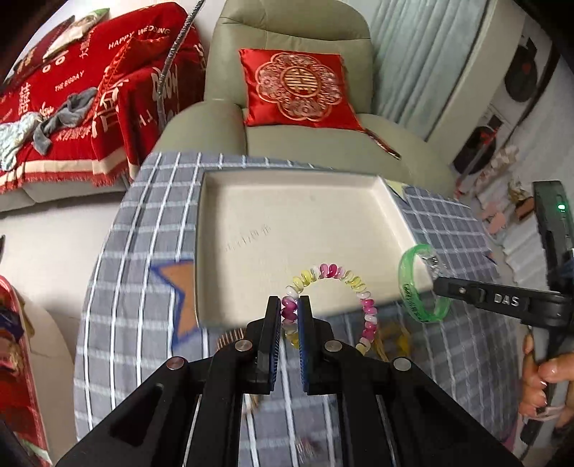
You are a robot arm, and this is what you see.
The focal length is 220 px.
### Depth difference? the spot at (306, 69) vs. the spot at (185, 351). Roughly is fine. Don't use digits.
forty-two centimetres

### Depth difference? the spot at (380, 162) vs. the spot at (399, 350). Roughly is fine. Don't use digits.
thirty-six centimetres

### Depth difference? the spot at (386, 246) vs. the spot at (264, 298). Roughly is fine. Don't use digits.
eight centimetres

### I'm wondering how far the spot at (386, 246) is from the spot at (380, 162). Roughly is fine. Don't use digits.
forty centimetres

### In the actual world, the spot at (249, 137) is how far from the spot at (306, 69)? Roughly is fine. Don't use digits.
thirty-six centimetres

